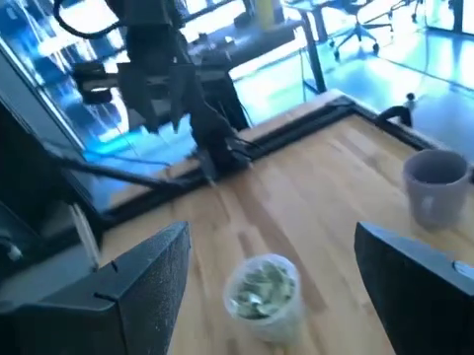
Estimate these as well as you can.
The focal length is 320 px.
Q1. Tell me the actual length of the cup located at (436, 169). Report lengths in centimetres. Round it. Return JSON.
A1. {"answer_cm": 12}

